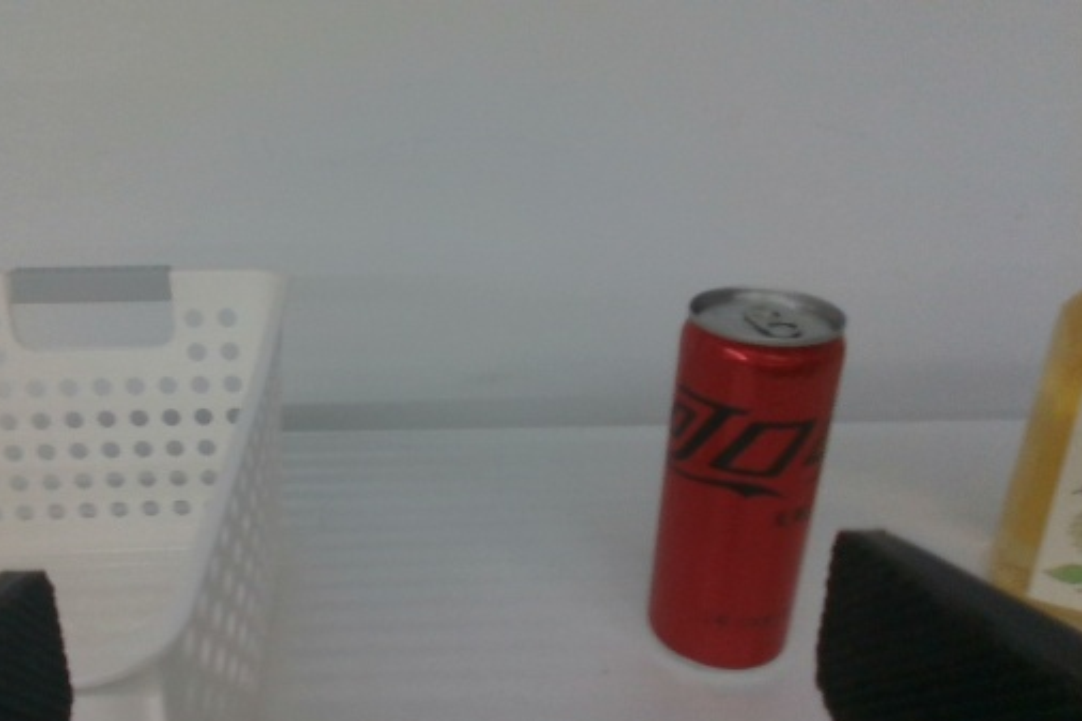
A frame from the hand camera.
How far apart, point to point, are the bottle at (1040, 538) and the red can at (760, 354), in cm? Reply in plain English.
I get 17.8 centimeters.
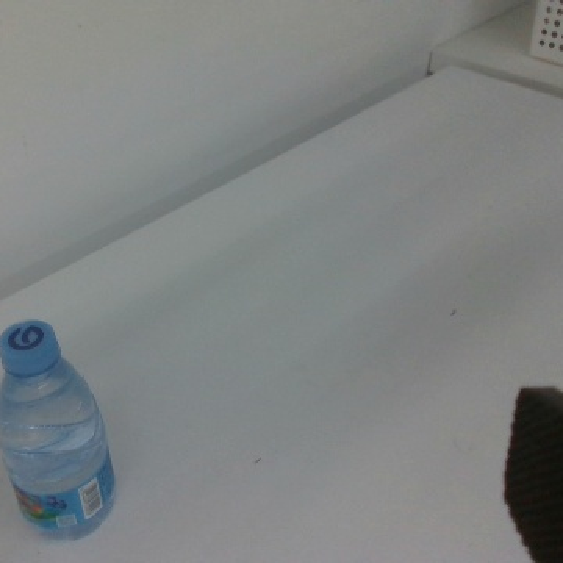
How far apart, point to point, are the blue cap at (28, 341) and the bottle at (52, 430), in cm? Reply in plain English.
I get 5.6 centimeters.
